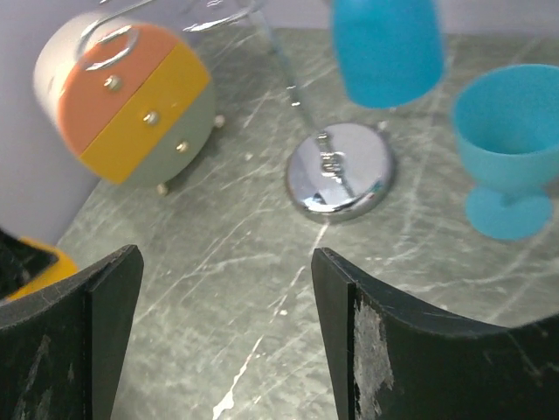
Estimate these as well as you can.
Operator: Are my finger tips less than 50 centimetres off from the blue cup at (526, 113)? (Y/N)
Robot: Y
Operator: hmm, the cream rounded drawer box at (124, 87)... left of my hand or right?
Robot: left
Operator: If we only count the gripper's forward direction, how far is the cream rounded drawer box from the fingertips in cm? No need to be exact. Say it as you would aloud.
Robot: thirty-eight centimetres
